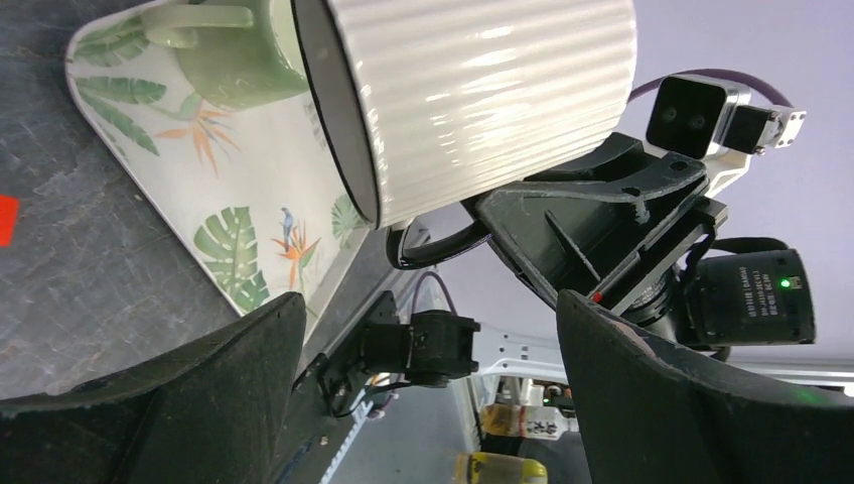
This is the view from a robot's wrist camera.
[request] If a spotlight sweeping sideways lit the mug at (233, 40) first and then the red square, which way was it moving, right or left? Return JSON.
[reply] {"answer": "left"}
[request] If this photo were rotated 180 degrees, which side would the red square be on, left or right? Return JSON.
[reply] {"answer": "right"}
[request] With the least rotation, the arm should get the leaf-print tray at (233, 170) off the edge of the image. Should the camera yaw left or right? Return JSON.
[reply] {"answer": "right"}
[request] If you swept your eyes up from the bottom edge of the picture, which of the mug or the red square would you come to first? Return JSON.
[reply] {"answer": "the red square"}
